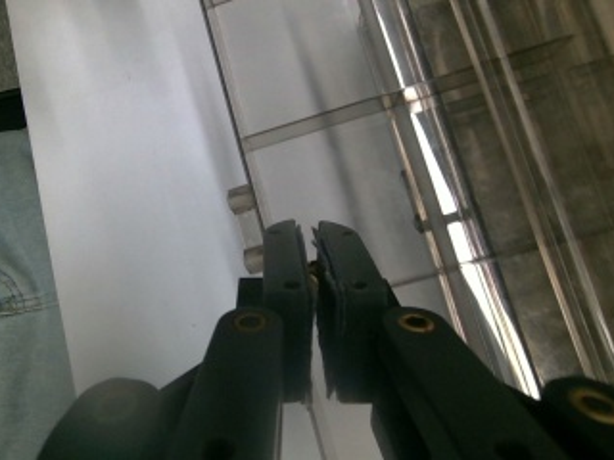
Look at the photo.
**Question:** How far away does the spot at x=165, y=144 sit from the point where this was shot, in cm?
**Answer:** 24.9

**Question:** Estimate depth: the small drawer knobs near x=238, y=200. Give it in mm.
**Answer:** 165

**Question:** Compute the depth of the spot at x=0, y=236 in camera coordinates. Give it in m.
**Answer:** 0.313

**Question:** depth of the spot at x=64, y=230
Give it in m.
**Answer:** 0.243

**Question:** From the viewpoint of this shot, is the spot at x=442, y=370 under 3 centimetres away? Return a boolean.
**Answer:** false

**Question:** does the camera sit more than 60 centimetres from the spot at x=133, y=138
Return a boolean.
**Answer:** false

